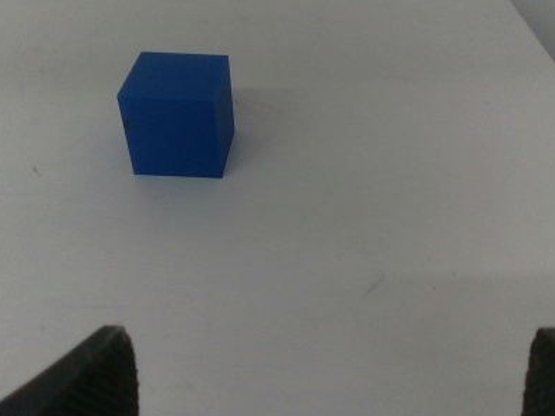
| camera-nearest of point (437, 36) and point (469, 369) | point (469, 369) |
| camera-nearest of point (39, 81) and point (460, 357) | point (460, 357) |
| camera-nearest of point (344, 402) and point (44, 124) | point (344, 402) |
| point (75, 78) distance to camera | 461 mm |
